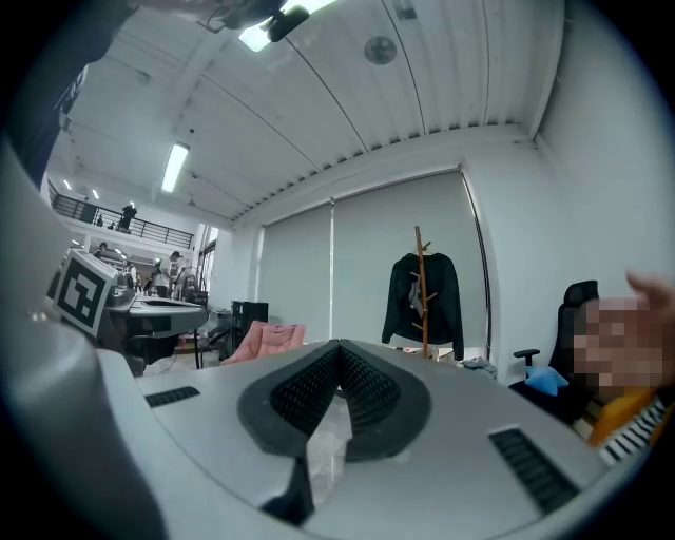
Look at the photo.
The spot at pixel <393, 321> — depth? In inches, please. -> It's about 46.8 in away.
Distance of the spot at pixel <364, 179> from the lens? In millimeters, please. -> It's about 1958 mm away.
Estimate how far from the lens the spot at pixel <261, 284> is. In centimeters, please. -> The camera is 293.1 cm from the spot at pixel <261, 284>.
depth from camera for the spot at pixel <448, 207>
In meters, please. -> It's roughly 1.505 m from the lens.
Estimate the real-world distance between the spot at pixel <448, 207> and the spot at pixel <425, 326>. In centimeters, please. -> Roughly 131.4 cm in a straight line.
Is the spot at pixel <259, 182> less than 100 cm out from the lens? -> no
